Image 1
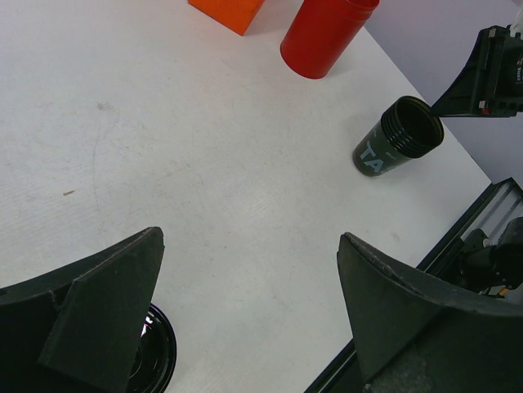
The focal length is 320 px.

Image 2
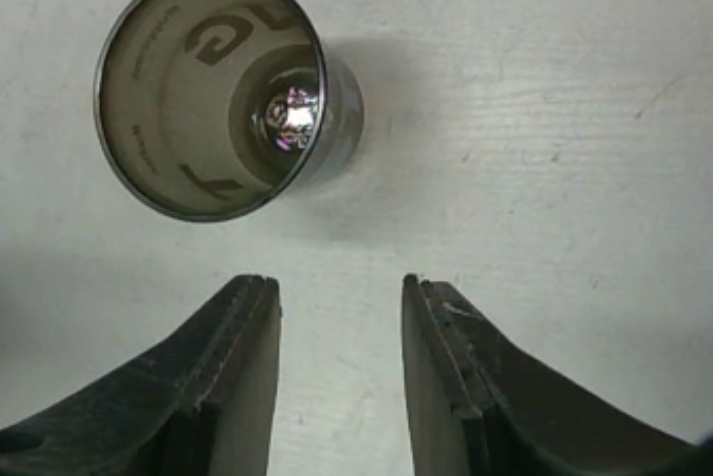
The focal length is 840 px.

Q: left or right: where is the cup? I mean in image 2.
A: left
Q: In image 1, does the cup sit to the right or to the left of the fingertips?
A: right
